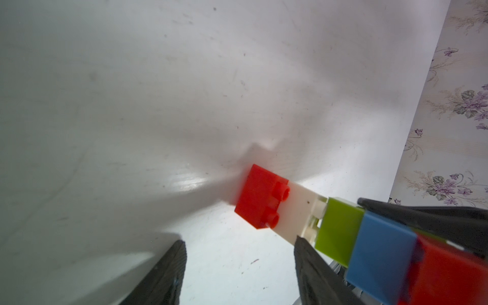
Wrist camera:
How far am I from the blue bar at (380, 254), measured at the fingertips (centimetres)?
6.7
